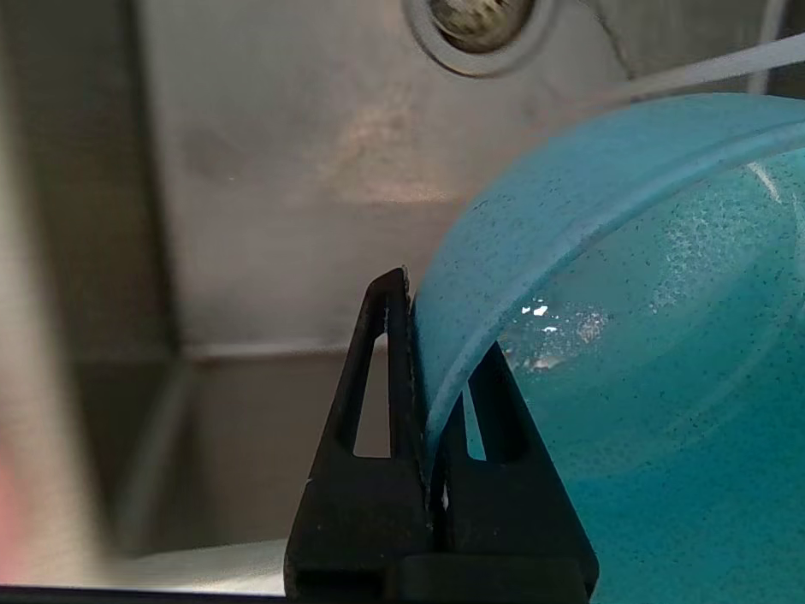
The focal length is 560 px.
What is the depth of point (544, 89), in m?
0.43
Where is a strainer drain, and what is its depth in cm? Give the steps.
Position in the image: (480, 35)
Edges: (416, 38), (542, 38)
Span in pixels = 542 - 416 = 126 px
Physical span ≈ 9.7 cm
Depth = focal length · physical span / span in pixels = 560 · 9.7 / 126 = 43.1 cm
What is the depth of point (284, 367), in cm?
44.9
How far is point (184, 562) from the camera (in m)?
0.27
